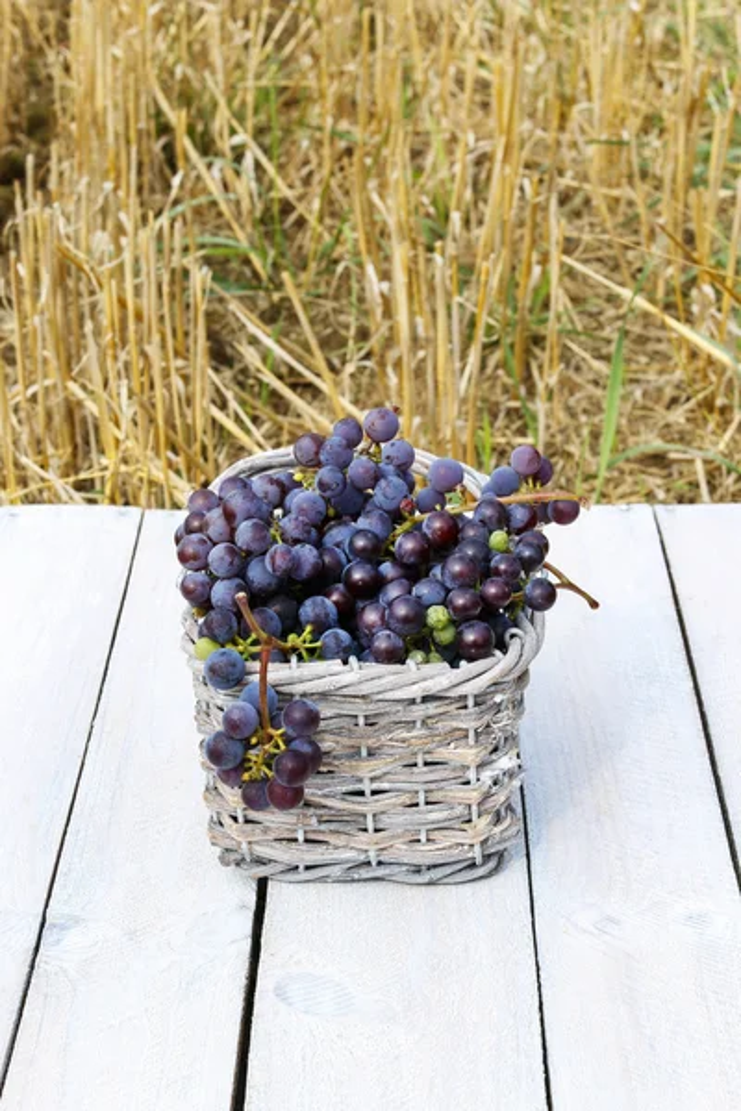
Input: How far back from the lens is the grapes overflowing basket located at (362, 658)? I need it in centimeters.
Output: 102.3 centimetres
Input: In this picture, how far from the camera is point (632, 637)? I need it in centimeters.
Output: 125.8 centimetres
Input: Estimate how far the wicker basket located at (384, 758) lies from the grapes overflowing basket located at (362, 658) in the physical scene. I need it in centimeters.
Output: 4.4 centimetres
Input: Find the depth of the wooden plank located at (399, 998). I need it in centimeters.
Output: 101.1 centimetres
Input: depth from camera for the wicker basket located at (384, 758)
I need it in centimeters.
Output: 102.7 centimetres
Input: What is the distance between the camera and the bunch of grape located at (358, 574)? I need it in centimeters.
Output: 101.4 centimetres
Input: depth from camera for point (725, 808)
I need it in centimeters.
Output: 112.0 centimetres
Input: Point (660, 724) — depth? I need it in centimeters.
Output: 118.2 centimetres
